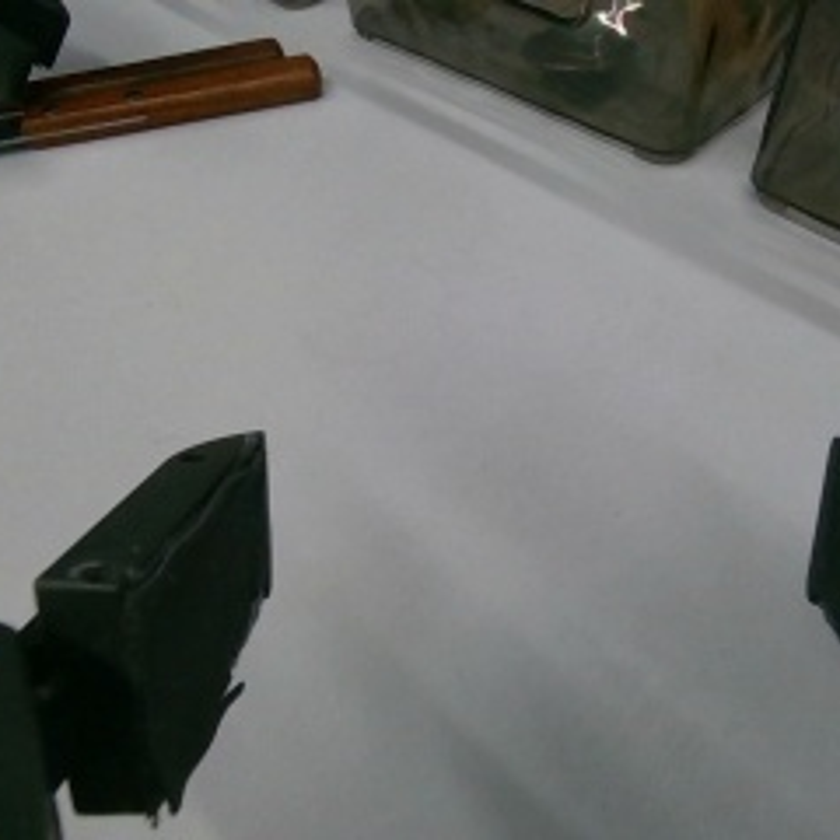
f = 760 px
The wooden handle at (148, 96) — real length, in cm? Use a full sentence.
The span of the wooden handle at (148, 96) along its longest direction is 9.5 cm.
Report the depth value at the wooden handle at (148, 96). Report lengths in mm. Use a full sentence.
From the lens, the wooden handle at (148, 96) is about 248 mm away.
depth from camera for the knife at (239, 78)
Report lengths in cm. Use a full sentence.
The knife at (239, 78) has a depth from the camera of 25.1 cm.
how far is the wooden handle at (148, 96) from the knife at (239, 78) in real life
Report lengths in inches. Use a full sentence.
The distance of the knife at (239, 78) from the wooden handle at (148, 96) is about 1.2 in.
